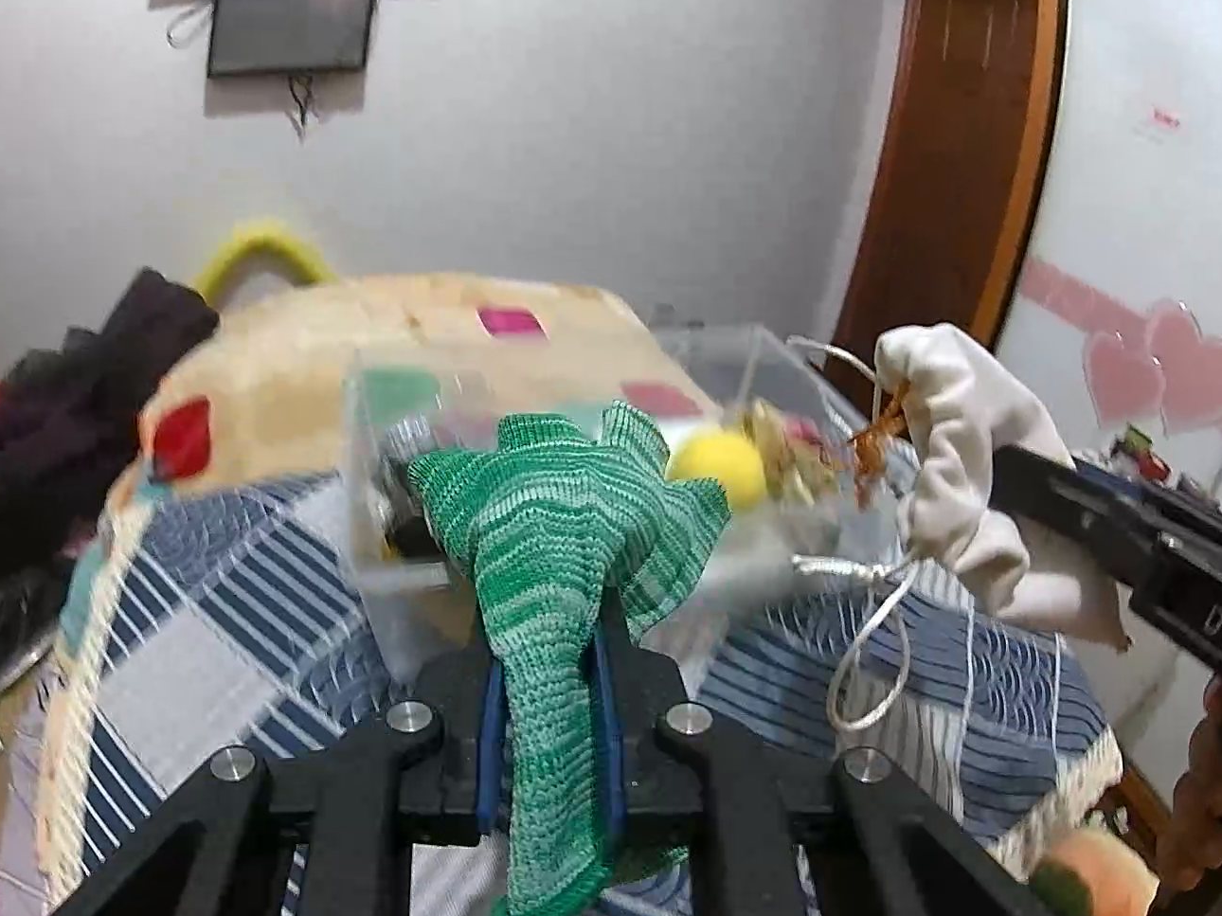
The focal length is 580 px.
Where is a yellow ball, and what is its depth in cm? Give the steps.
Position in the image: (727, 458)
Edge pixels: (682, 444), (766, 488)
Size in pixels = √((766 - 682)² + (488 - 444)²) = 95 px
Physical size ≈ 4.3 cm
Distance from the camera = focal length · physical size / size in pixels = 580 · 4.3 / 95 = 26.3 cm
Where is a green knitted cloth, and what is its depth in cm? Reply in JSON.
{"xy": [548, 517], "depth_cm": 11.1}
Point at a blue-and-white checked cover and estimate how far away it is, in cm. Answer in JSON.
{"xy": [227, 624], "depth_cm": 23.2}
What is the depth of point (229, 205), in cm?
120.7
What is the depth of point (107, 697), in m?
0.19
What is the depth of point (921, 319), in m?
1.79
